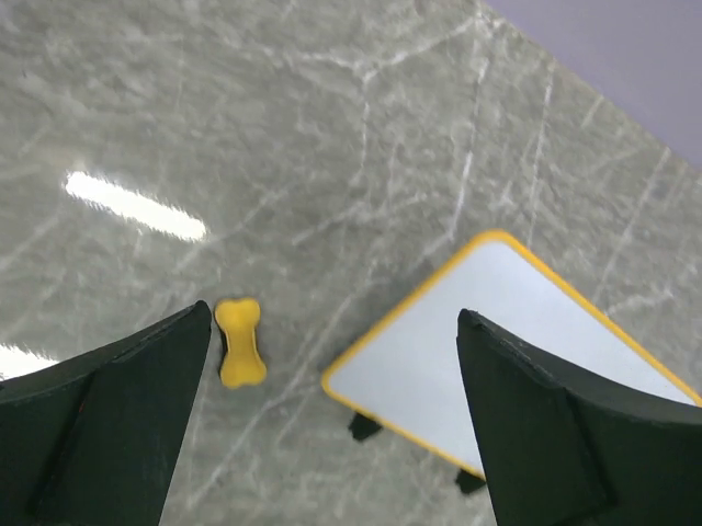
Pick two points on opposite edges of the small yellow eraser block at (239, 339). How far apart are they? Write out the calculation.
Actual span ≈ 7.1 cm
Edges: (236, 300), (244, 383)
Apparent span = √((244 − 236)² + (383 − 300)²) = 83 px
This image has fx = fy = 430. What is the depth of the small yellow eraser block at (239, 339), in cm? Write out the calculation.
Depth = focal length × actual span ÷ apparent span = 430 × 7.1 ÷ 83 = 36.8 cm
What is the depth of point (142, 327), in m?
0.349
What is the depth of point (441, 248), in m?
0.461
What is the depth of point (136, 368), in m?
0.099
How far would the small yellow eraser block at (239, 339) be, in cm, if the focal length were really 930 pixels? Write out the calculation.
Depth = focal length × actual span ÷ apparent span = 930 × 7.1 ÷ 83 = 79.6 cm
